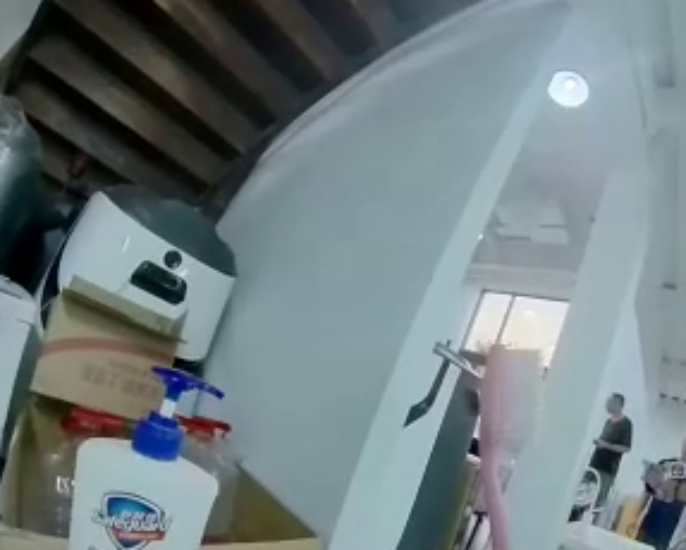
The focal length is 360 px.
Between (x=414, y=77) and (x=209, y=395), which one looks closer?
(x=209, y=395)

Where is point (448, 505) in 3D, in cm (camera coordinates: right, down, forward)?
(34.8, 88.5, 117.5)

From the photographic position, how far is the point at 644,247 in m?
1.353

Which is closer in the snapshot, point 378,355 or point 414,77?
point 378,355

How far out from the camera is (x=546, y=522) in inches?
36.67

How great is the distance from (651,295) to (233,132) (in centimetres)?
337.5

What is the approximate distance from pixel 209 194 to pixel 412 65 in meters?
1.204

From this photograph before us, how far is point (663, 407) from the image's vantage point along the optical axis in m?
3.355

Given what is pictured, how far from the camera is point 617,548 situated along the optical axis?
100.1cm

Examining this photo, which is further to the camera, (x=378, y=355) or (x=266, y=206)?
(x=266, y=206)

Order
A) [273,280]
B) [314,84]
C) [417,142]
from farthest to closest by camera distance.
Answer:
[314,84], [273,280], [417,142]

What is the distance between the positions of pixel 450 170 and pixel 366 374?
0.579 m

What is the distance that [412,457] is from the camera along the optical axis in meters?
1.084

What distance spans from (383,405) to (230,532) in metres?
0.563

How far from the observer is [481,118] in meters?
1.032

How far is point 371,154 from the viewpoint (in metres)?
1.356

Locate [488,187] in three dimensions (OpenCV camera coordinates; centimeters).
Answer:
(34.9, -23.7, 89.6)

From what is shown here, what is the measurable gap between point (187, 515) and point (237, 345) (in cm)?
113.3

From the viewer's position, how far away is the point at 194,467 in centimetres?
24.1

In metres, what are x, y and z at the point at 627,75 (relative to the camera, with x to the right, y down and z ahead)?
(1.032, -0.933, 1.181)

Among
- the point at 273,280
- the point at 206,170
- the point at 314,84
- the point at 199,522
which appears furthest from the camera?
the point at 206,170

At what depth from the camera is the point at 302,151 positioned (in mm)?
1919

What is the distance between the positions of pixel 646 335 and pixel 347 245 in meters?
3.533
